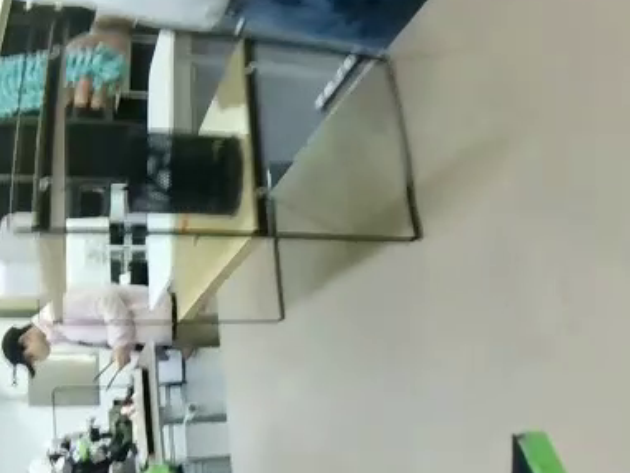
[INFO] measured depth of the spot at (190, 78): 93.0 inches
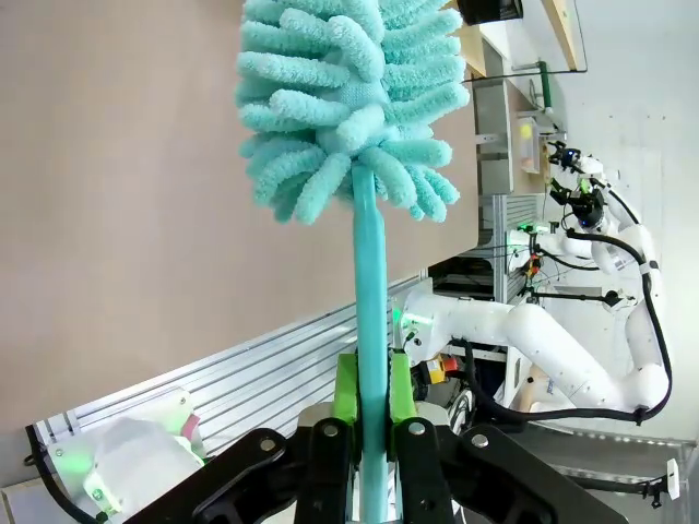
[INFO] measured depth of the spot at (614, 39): 97.6 inches
